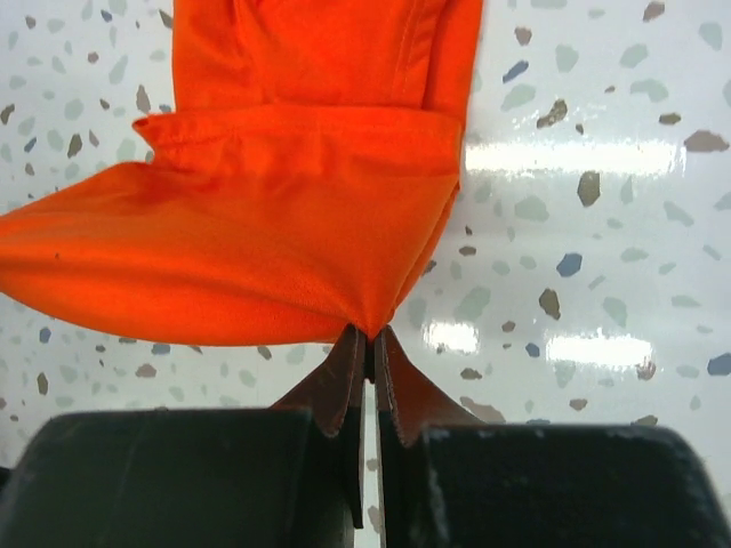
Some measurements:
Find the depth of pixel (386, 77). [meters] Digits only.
0.265
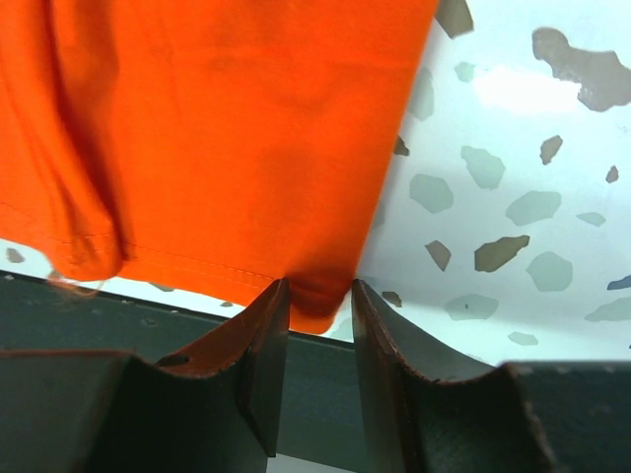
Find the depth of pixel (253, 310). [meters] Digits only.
0.108
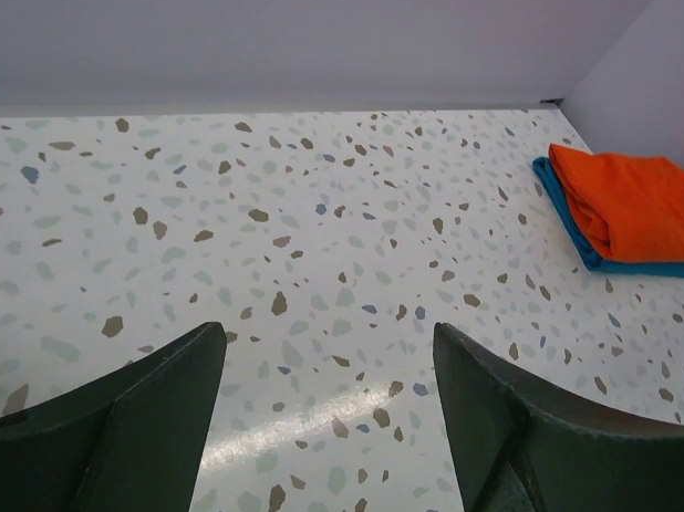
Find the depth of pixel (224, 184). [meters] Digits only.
0.461
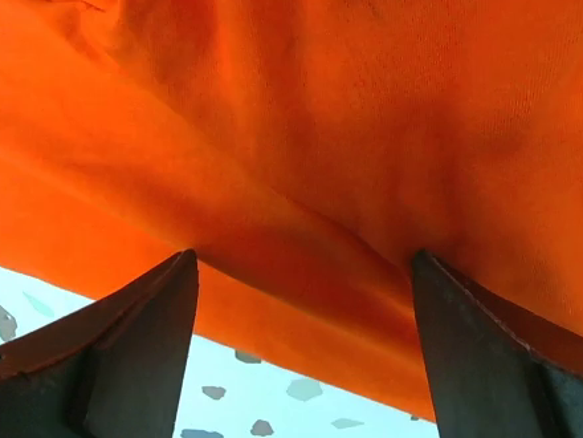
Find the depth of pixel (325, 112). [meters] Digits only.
0.132
